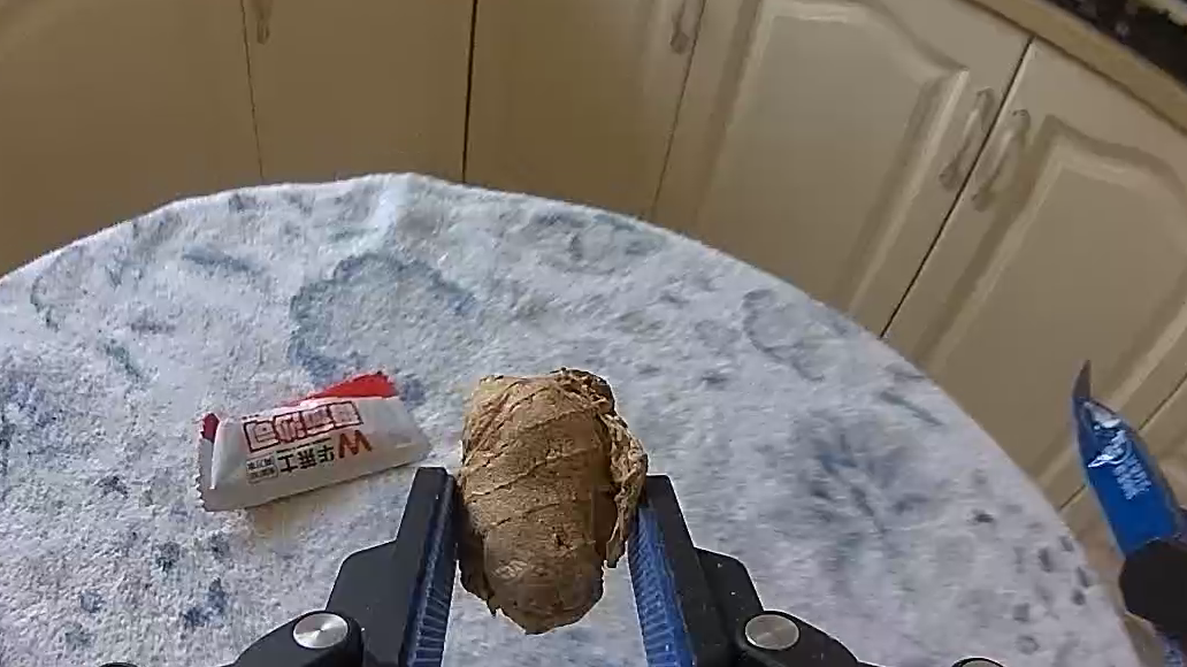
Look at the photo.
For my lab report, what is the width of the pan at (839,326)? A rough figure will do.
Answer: This image doesn't seem to have a pan in it.
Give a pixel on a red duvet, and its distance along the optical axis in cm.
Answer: No red duvet in view, so I can't say.
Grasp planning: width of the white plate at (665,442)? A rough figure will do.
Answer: I can't answer that: there isn't a white plate in the photo.
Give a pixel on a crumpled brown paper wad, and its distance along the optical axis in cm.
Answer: (545,500), 11 cm
